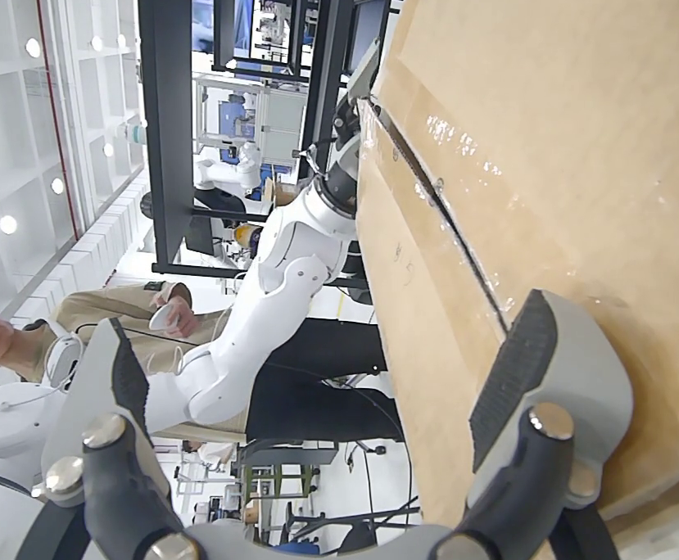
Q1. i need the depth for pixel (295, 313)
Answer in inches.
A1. Roughly 19.7 inches.

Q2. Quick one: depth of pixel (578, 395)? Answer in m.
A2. Roughly 0.077 meters.

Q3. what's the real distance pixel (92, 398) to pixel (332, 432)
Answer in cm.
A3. Roughly 98.6 centimeters.

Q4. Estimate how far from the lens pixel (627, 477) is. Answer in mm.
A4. Roughly 89 millimeters.

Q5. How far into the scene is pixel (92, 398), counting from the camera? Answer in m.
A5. Roughly 0.088 meters.

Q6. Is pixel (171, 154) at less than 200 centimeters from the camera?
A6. Yes.

